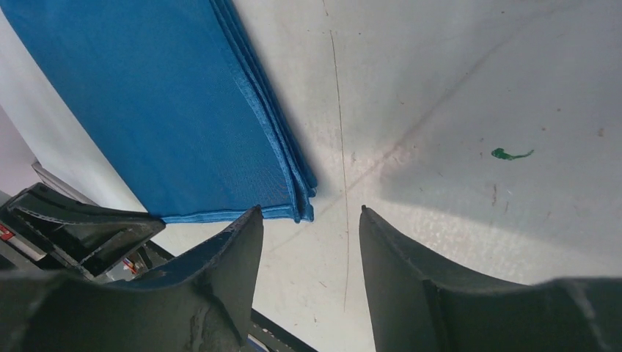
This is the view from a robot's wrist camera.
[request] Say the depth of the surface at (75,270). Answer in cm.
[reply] The depth is 29.7 centimetres.
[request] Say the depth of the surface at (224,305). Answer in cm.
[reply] The depth is 8.3 centimetres.
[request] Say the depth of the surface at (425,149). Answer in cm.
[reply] The depth is 12.8 centimetres.
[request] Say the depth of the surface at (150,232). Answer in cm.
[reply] The depth is 32.9 centimetres.
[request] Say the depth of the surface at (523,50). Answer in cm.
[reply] The depth is 9.3 centimetres.
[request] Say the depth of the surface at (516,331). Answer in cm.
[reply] The depth is 4.0 centimetres.
